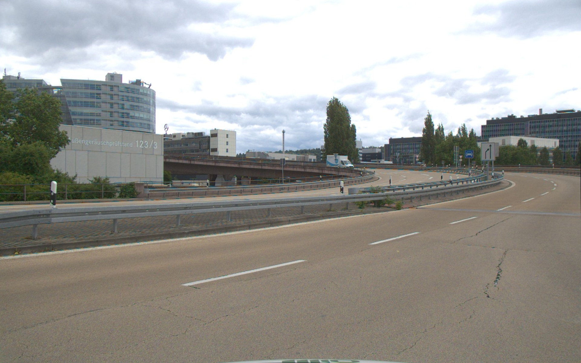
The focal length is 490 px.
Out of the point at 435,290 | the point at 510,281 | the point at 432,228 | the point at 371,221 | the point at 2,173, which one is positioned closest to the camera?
the point at 435,290

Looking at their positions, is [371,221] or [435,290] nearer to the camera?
[435,290]

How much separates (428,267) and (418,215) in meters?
10.7

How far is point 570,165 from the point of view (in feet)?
212

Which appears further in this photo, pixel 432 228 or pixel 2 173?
pixel 2 173

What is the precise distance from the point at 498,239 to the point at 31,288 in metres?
10.9

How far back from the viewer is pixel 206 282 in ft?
23.5

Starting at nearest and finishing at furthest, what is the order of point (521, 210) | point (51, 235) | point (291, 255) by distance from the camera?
point (291, 255) → point (51, 235) → point (521, 210)

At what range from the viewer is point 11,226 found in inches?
389

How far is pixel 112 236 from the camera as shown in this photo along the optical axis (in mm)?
11265

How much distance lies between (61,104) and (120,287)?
6331 cm

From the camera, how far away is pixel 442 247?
37.6 feet

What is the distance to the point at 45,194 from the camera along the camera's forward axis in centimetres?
3154

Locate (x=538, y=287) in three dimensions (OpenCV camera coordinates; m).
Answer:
(3.66, 1.56, 7.34)

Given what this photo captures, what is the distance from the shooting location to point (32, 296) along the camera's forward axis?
6.06 m

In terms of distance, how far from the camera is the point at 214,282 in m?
7.17

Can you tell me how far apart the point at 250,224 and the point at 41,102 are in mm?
53061

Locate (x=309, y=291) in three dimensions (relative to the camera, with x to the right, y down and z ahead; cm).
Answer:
(20, 151, 688)

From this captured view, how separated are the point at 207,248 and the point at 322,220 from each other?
282 inches

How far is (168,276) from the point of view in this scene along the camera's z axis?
24.8 ft

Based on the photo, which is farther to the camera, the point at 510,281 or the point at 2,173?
the point at 2,173

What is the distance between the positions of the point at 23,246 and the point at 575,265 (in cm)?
1048

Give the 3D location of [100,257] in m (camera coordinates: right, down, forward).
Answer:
(-3.60, 1.40, 9.05)
